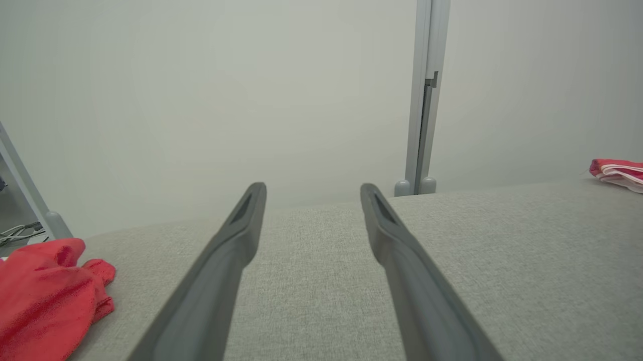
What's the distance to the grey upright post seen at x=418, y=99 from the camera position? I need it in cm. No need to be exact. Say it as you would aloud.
fifty-five centimetres
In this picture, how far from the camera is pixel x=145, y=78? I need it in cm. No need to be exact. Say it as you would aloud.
fifty centimetres
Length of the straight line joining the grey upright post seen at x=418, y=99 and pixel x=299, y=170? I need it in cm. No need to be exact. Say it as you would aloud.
thirty-two centimetres
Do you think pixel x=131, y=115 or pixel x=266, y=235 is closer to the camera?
pixel x=266, y=235
